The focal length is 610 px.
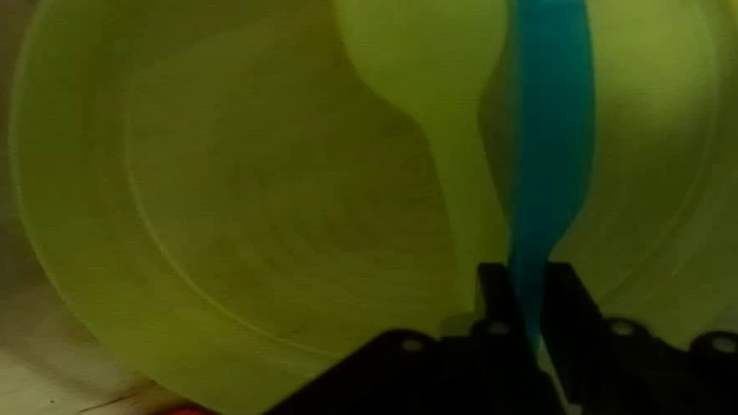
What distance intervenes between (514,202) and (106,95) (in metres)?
0.10

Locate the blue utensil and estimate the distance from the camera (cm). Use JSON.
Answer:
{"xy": [551, 122], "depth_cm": 14.4}

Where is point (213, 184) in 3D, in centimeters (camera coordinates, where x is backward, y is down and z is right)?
(-16.0, -0.6, -4.0)

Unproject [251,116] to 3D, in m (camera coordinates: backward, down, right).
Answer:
(-0.149, -0.021, -0.028)

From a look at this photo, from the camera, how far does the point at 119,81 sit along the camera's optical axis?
14.1 centimetres

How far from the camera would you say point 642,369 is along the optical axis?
10.2 centimetres

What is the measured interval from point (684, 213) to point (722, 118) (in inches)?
1.24

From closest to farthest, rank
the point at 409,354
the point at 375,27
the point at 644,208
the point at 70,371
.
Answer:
the point at 409,354
the point at 375,27
the point at 644,208
the point at 70,371

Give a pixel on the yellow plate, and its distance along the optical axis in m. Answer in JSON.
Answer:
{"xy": [66, 154], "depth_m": 0.146}

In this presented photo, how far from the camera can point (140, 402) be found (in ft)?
0.72

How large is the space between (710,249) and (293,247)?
0.12 meters

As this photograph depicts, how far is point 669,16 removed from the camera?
0.14 m

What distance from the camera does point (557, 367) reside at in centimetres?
14.4

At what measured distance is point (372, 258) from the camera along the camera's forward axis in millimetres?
178

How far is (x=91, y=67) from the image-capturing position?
0.14 meters

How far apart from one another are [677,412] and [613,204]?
0.09 meters

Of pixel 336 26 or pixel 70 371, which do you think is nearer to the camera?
pixel 336 26

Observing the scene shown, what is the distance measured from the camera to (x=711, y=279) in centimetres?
16.9

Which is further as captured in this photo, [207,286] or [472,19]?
[207,286]
